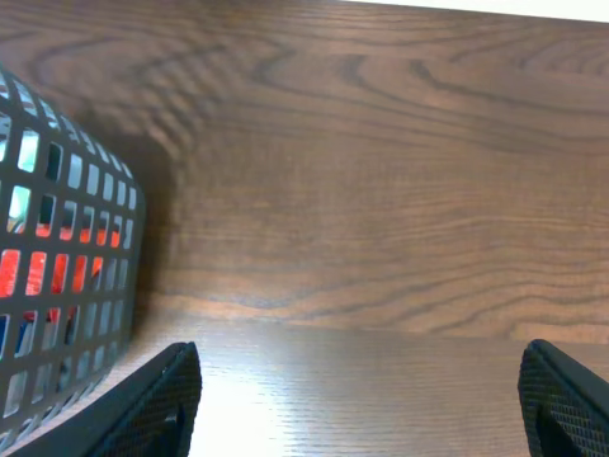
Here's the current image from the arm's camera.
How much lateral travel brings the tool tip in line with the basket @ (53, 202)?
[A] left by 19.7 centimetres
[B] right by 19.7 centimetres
[A] left by 19.7 centimetres
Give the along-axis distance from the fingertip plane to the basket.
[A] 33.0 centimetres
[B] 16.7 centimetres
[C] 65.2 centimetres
[B] 16.7 centimetres
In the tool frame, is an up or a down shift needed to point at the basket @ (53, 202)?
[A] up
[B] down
[B] down
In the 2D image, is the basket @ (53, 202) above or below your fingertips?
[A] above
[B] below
[A] above
